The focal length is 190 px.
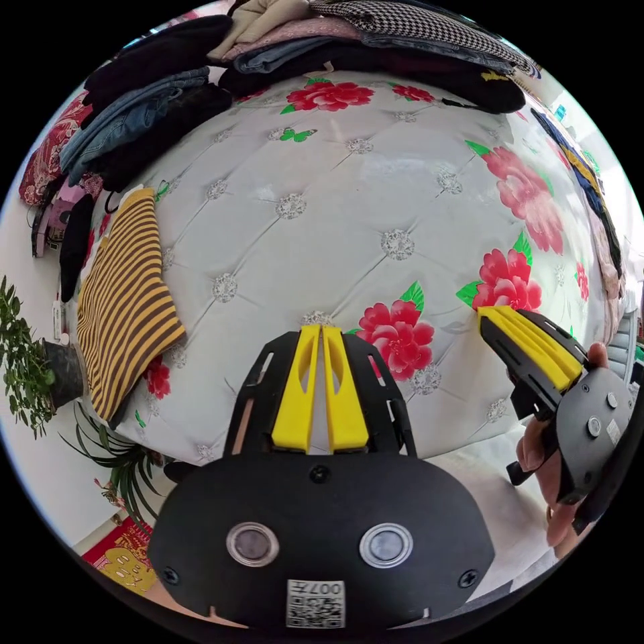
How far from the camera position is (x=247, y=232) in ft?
0.645

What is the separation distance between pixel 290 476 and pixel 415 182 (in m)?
0.281

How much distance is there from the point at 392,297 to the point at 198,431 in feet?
1.025

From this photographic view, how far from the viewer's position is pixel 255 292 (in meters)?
0.198

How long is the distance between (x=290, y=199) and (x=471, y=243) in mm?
222

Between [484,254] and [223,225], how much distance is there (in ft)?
1.075

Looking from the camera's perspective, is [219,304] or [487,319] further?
[219,304]

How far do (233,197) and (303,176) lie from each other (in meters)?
0.096

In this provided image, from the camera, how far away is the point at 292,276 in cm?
19.3

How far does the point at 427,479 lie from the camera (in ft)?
0.138

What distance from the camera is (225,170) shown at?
197mm

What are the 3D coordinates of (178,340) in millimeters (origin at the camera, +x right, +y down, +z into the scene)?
(-185, 18, 194)

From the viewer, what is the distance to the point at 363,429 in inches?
2.54

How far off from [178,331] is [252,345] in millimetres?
103

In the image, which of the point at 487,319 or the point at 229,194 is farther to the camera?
the point at 229,194

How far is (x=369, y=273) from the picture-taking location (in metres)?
0.186

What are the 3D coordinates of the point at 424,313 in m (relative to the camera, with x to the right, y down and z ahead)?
(0.104, -0.014, 0.182)

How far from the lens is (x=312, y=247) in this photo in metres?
0.190

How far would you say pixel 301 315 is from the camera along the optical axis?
0.636 ft

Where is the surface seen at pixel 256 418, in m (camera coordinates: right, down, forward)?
(-0.027, 0.036, 0.066)
